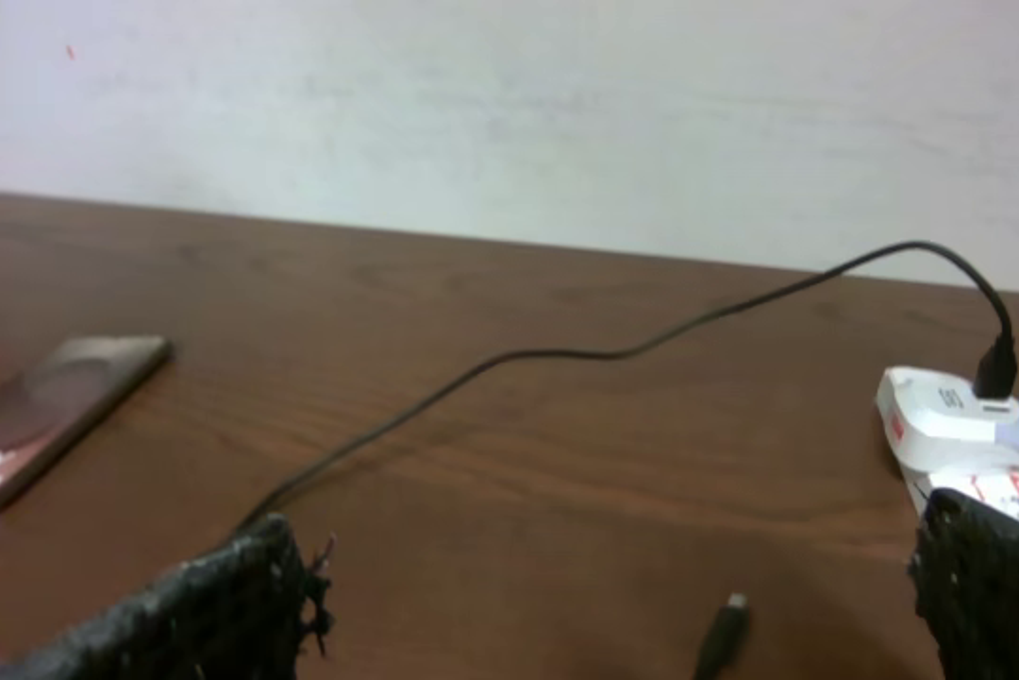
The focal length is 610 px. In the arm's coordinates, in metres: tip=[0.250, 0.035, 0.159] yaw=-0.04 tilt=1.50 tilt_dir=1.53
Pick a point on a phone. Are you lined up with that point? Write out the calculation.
Phone: at (59, 397)
Where the gripper would land, going straight down: below the picture
Offset right in the picture ≈ -0.335 m
Offset up in the picture ≈ 0.249 m
Picture right, in the arm's axes = (cos(yaw), sin(yaw)) = (cos(-0.04), sin(-0.04)) = (0.999, -0.040)
Picture up, in the arm's axes = (-sin(yaw), cos(yaw)) = (0.040, 0.999)
Move = offset right · picture right + offset up · picture up = -0.335 · (0.999, -0.040) + 0.249 · (0.040, 0.999) = (-0.325, 0.262) m
New position = tip + move = (0.250, 0.035) + (-0.325, 0.262) = (-0.075, 0.297) m
Length of the move = √((-0.325)² + 0.262²) = 0.417 m
Lined up (within 0.02 m)? 0.417 ≥ 0.02, so no
